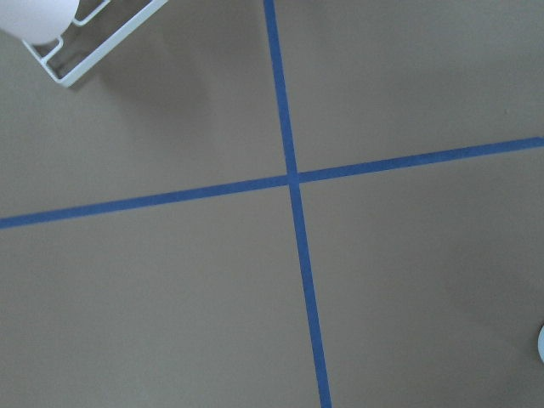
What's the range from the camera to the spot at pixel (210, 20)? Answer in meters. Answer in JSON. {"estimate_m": 0.39}
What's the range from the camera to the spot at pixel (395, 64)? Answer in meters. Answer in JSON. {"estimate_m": 0.38}
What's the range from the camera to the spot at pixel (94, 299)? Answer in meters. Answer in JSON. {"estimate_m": 0.38}
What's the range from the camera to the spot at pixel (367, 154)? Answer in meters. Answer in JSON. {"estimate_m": 0.38}
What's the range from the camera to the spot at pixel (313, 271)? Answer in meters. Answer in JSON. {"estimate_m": 0.37}
